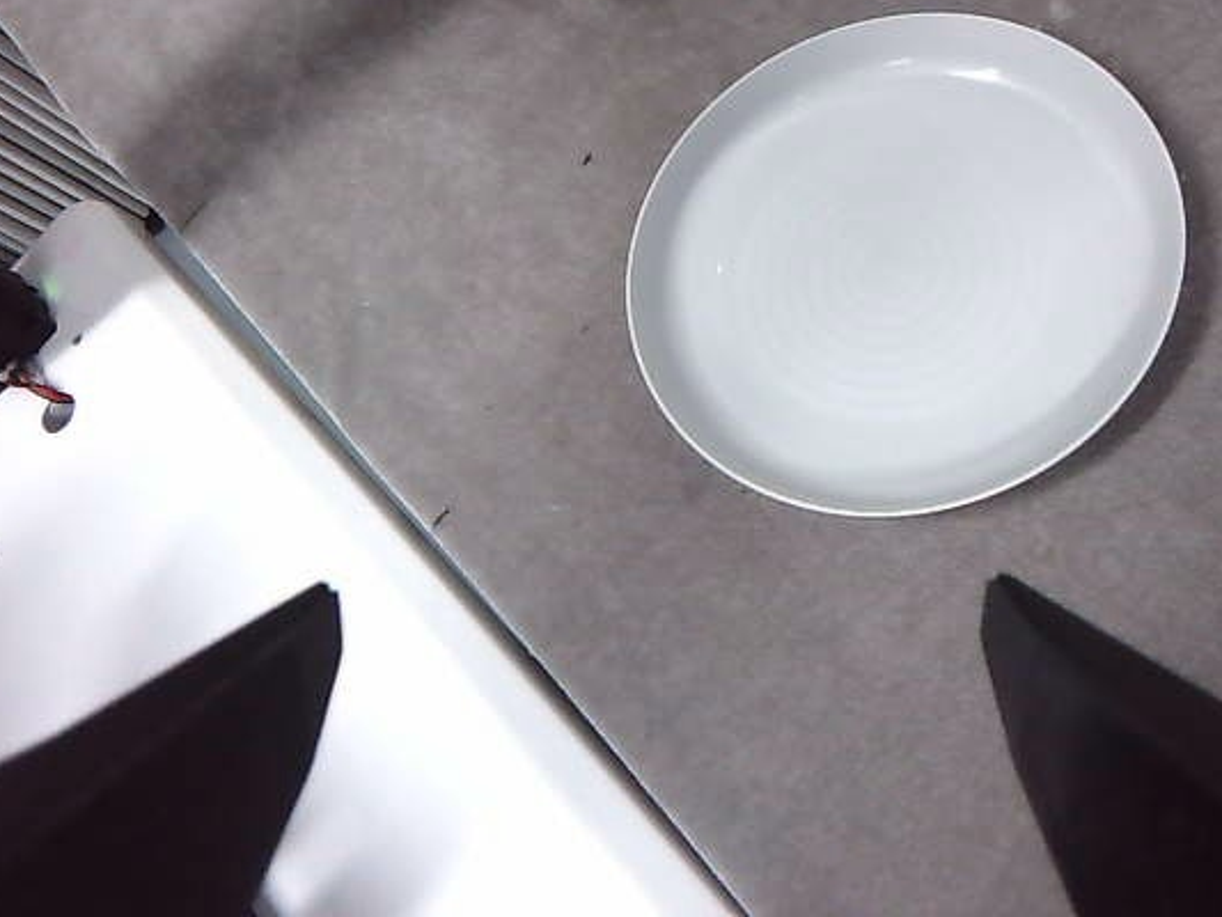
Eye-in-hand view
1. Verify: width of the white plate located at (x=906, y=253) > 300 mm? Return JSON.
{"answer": false}
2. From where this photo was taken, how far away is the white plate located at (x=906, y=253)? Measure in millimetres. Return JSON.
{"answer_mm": 363}
